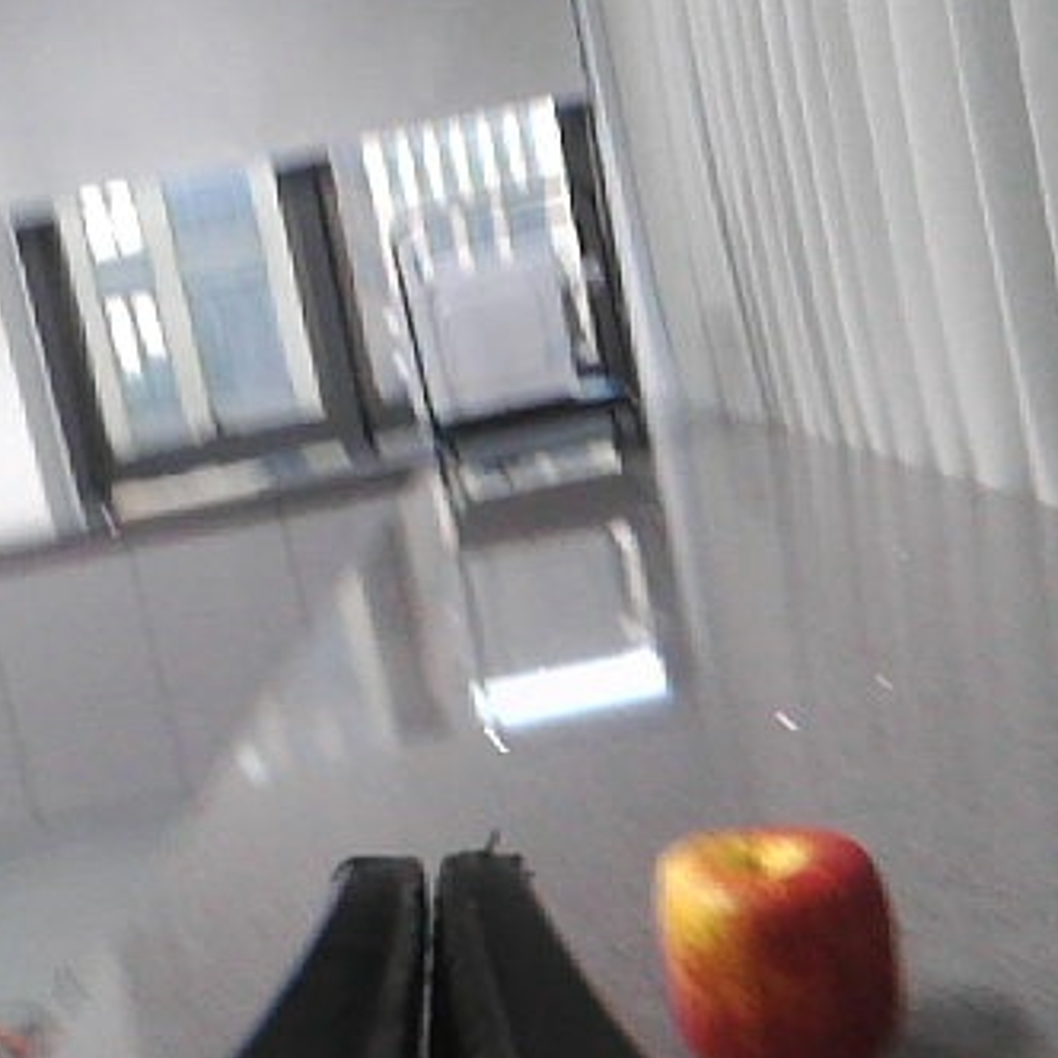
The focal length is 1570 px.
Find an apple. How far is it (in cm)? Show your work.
Location: (775, 916)
Endpoints: (668, 972), (892, 938)
Apparent size = √((892 − 668)² + (972 − 938)²) = 227 px
True size ≈ 6.4 cm
Depth = focal length × true size / apparent size = 1570 × 6.4 / 227 = 44.3 cm
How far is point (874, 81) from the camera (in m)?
1.59
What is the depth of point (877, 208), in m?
1.68
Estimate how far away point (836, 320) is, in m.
1.97
